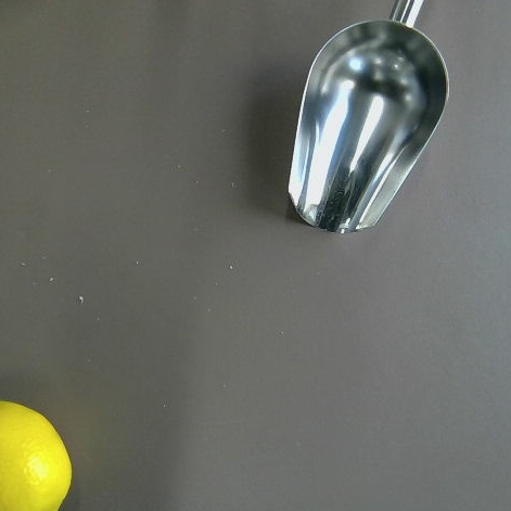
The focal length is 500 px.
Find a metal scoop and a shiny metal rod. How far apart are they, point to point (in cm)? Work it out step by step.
Metal scoop: pixel (377, 88), depth ≈ 37.0 cm
Shiny metal rod: pixel (405, 15), depth ≈ 35.1 cm
Gap in the image plane ≈ 4.7 cm
Depth gap = 37.0 − 35.1 = 1.9 cm
Distance = √(gap in the image plane² + depth gap²) = √(4.7² + 1.9²) = 5.1 cm
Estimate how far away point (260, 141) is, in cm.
38.5
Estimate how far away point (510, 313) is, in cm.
37.4
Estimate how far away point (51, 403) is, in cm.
36.7
